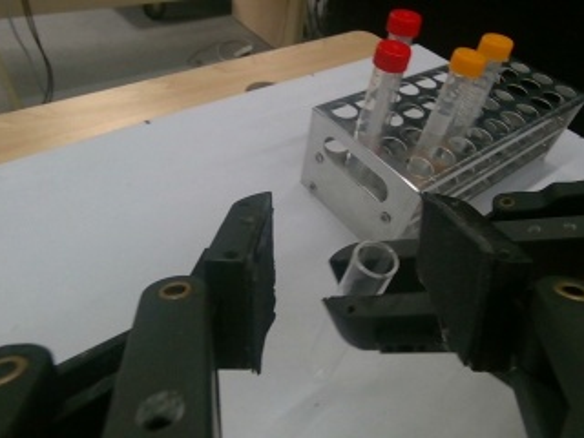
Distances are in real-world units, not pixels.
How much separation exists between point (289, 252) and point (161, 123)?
18.5cm

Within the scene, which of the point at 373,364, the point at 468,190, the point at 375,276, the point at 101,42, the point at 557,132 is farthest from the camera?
the point at 101,42

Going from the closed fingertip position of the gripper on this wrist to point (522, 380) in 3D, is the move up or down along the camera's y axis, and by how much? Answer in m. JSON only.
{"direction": "down", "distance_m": 0.021}

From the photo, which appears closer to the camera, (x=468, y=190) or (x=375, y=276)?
(x=375, y=276)

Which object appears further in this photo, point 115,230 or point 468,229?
point 115,230

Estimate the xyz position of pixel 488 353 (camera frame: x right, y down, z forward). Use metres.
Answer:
(0.038, 0.026, 0.075)

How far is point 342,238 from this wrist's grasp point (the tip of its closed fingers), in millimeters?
189

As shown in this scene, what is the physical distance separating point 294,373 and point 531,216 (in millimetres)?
152

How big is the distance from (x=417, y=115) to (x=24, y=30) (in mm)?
2156

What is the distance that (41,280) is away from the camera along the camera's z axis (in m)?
0.251

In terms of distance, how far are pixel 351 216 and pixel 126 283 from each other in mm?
162

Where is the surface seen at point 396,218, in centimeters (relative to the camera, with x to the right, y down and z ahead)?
(6.9, -0.1, 25.9)

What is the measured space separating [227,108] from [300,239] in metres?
0.178

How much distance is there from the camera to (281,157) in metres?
0.356

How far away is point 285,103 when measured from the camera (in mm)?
418

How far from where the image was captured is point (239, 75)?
485 millimetres

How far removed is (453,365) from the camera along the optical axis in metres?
0.239

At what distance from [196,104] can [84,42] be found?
178.5cm

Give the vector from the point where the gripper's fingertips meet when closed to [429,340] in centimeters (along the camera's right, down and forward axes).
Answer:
(3.0, 3.1, 1.2)

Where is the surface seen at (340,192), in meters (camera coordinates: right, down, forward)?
(0.036, -0.020, 0.297)

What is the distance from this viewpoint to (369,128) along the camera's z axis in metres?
0.263

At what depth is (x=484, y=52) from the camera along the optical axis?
265 millimetres

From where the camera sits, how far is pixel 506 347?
7.4 cm

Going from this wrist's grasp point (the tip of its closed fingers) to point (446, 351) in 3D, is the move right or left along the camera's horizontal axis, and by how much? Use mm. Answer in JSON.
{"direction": "right", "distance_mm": 36}

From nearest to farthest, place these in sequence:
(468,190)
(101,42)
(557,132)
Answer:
(468,190)
(557,132)
(101,42)

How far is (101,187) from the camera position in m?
0.310

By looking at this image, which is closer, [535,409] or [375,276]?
[535,409]
